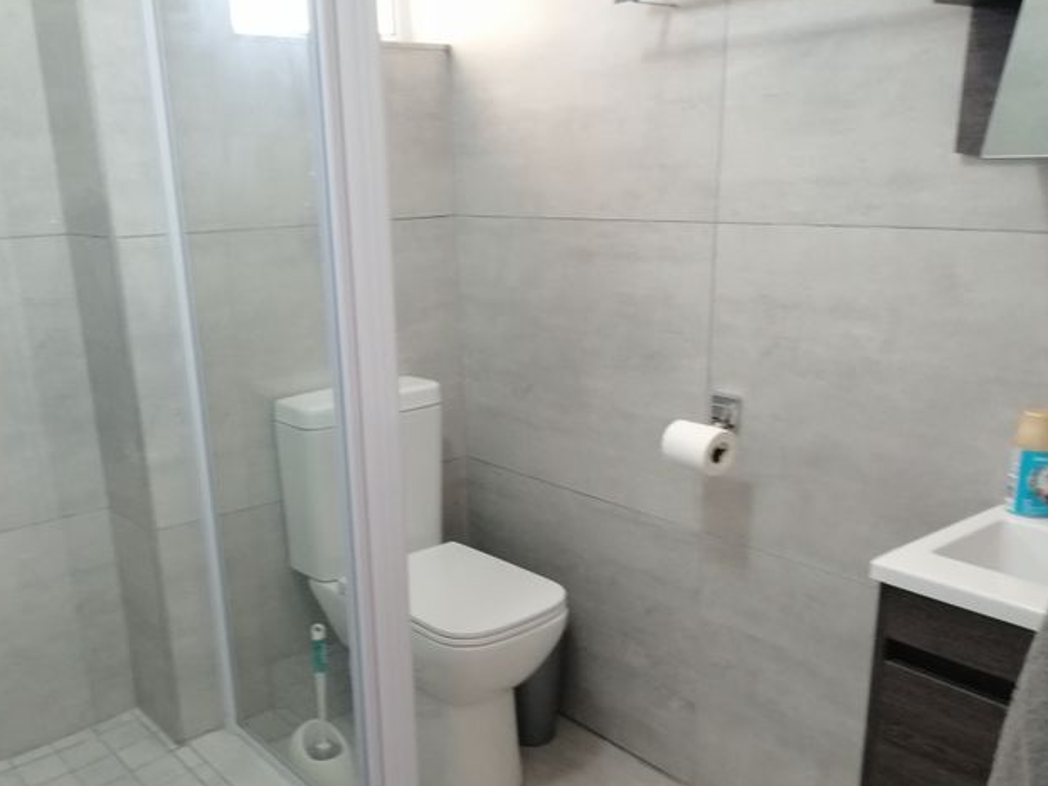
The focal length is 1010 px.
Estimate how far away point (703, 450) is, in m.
1.87
